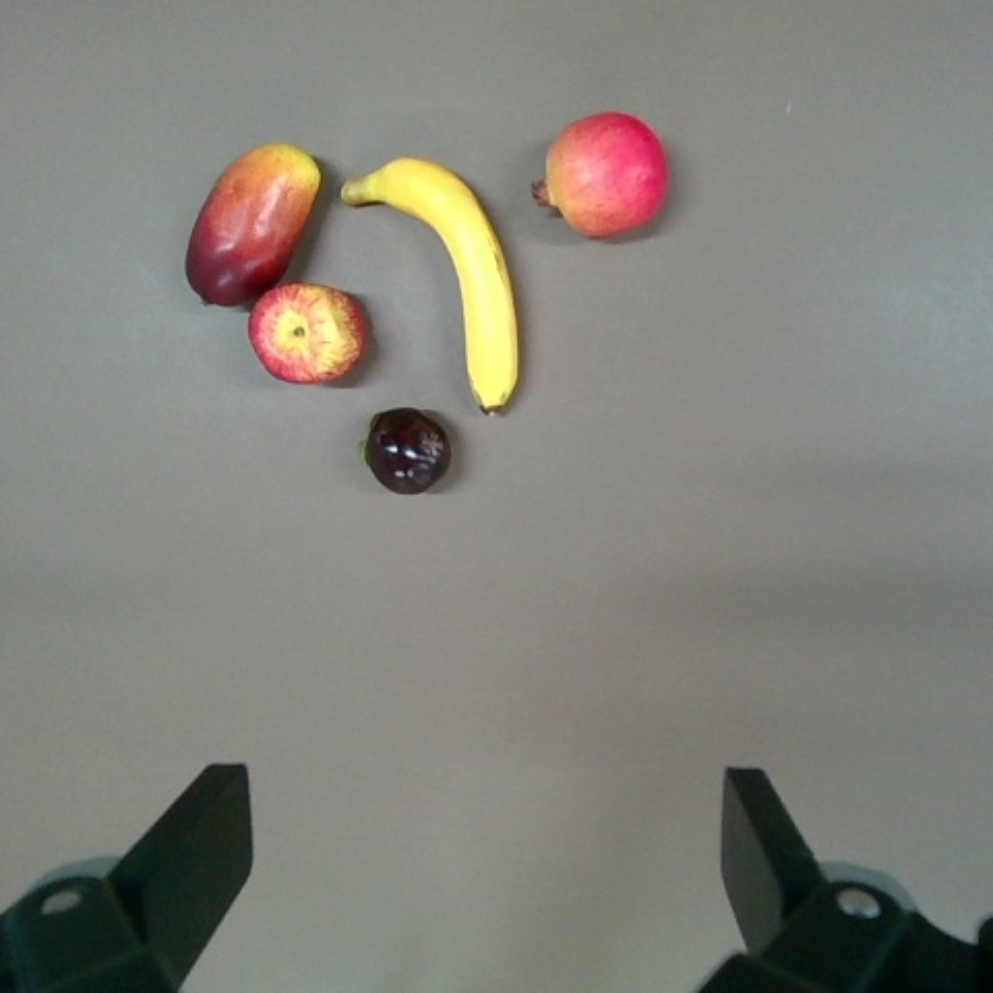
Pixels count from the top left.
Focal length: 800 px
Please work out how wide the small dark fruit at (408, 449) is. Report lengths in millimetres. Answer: 61 millimetres.
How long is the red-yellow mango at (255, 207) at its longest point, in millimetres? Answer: 117 millimetres.
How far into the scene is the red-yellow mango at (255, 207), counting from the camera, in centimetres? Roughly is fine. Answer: 53 centimetres.
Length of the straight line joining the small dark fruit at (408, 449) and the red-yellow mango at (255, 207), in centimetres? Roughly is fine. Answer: 19 centimetres.
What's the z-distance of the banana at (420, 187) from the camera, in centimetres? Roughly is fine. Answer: 54 centimetres.
